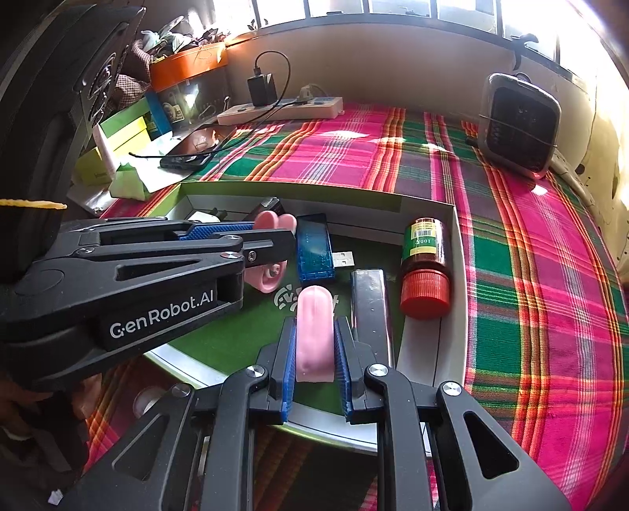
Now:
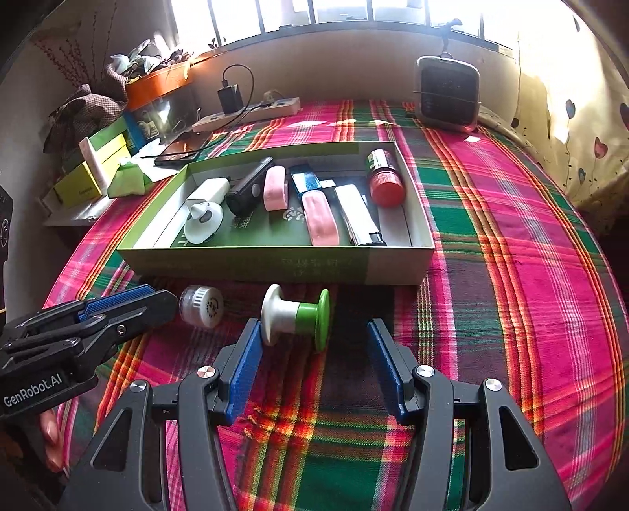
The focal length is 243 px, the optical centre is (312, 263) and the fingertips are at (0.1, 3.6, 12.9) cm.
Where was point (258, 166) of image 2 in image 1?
[259, 208]
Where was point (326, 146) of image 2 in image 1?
[356, 193]
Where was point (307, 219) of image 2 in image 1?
[297, 339]
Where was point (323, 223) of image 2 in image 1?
[315, 354]
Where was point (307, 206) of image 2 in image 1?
[301, 316]
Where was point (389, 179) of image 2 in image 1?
[431, 286]
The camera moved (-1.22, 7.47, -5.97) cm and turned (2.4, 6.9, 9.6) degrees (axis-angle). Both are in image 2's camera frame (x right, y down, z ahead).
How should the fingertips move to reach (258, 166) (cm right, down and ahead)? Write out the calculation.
In image 1: (259, 208)
Lens distortion: too large to triangulate
Estimated depth ≈ 22.1 cm
Right of the camera ≈ -5.4 cm
Down from the camera ≈ -9.5 cm
From the fingertips = (right, down, depth) − fingertips = (-5.4, -9.5, 22.1) − (0.1, 3.6, 12.9) = (-5.5, -13.1, 9.2) cm
Between the fingers? no
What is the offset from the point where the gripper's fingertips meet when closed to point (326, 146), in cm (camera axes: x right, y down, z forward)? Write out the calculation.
In image 1: (356, 193)
Lens distortion: too large to triangulate
Estimated depth ≈ 22.4 cm
Right of the camera ≈ 1.4 cm
Down from the camera ≈ -11.8 cm
From the fingertips = (right, down, depth) − fingertips = (1.4, -11.8, 22.4) − (0.1, 3.6, 12.9) = (1.3, -15.4, 9.5) cm
Between the fingers? no
